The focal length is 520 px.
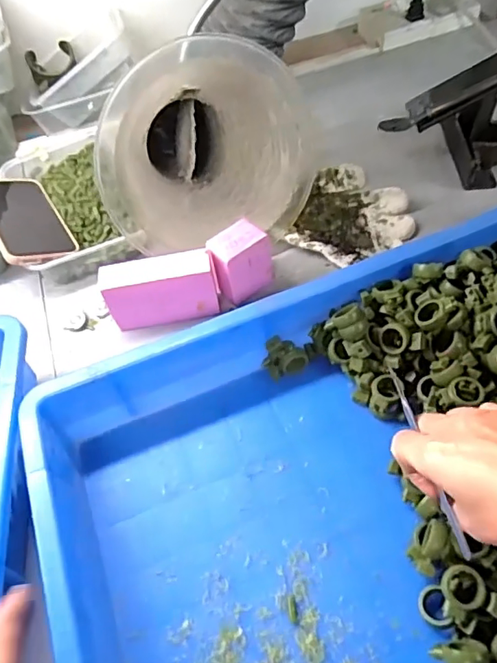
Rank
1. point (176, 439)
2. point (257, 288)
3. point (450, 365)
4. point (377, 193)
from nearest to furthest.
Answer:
point (450, 365) < point (176, 439) < point (257, 288) < point (377, 193)

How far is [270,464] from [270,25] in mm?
507

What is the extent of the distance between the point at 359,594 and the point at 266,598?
0.07m

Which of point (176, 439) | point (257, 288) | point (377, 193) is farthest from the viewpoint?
point (377, 193)

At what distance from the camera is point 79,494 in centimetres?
41.9

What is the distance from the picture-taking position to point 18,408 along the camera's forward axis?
0.41 meters

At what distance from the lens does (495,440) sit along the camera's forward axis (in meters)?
0.30

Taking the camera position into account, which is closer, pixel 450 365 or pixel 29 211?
pixel 450 365

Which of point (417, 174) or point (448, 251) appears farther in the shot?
point (417, 174)

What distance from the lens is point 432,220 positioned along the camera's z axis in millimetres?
591

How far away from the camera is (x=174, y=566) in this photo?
400 mm

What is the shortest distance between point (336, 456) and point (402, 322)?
0.12m

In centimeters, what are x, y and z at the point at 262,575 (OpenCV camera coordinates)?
(1.0, 18.2, 38.8)

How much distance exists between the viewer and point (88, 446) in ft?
1.55

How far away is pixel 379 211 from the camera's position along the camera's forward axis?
610 millimetres

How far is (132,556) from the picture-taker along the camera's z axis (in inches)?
15.91

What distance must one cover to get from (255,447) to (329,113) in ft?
1.63

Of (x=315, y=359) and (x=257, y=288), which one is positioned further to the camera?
(x=257, y=288)

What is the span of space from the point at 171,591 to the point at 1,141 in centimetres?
63.6

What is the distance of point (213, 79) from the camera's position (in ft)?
1.75

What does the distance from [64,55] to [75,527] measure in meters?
0.69

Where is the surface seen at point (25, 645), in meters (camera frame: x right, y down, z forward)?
(-0.160, 0.226, 0.374)

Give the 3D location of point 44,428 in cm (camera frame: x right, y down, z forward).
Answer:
(-15.8, 7.5, 40.3)
